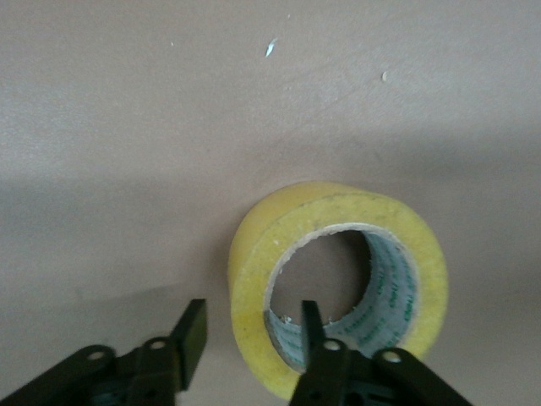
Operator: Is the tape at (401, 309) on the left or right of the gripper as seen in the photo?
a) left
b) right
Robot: b)
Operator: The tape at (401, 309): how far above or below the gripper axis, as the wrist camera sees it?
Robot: up by 10 millimeters
